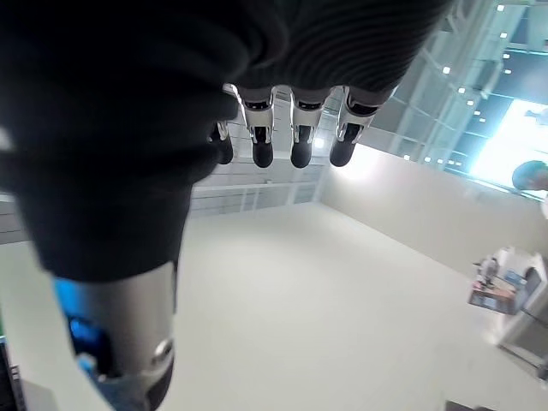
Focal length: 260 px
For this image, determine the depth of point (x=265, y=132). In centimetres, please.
Looks like 15.8 cm.
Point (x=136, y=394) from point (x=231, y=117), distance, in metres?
Roughly 0.078 m in a straight line.
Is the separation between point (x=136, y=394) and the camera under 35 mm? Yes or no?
No.
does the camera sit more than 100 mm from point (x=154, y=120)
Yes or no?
No.
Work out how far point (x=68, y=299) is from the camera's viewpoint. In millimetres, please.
That's 61 mm.
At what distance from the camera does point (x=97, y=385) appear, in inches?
I'd estimate 2.7 in.
